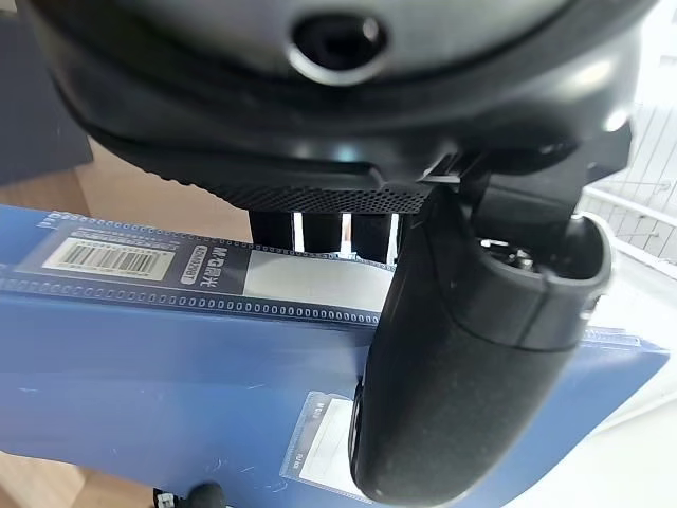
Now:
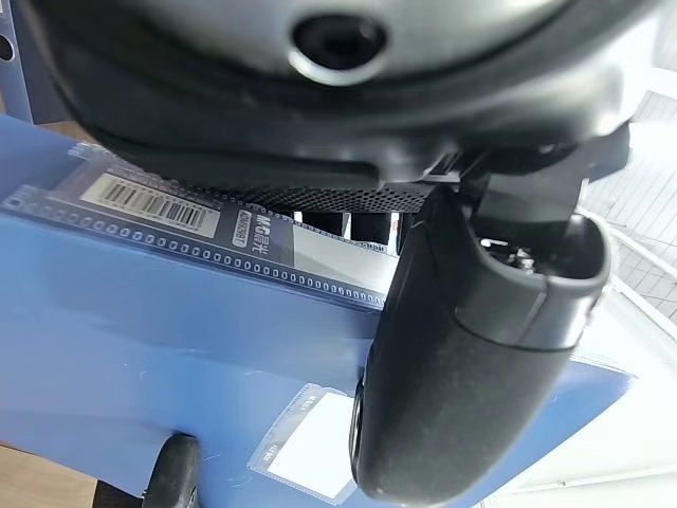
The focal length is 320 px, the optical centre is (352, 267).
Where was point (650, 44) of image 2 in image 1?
on the gripper
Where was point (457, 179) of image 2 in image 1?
on the gripper
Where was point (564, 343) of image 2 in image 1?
on the gripper
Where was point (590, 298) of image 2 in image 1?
on the gripper
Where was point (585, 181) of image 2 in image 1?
on the gripper
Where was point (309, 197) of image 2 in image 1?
on the gripper
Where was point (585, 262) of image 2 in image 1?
on the gripper
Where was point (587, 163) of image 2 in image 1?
on the gripper
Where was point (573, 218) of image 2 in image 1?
on the gripper
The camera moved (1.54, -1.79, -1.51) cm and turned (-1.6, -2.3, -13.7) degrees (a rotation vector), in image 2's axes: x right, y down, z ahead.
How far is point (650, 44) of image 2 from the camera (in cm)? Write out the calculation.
In image 1: it moves with the camera, so can't triangulate
Depth ≈ 4.3 cm
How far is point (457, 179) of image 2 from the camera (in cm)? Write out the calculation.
In image 1: it moves with the camera, so can't triangulate
Depth ≈ 6.9 cm
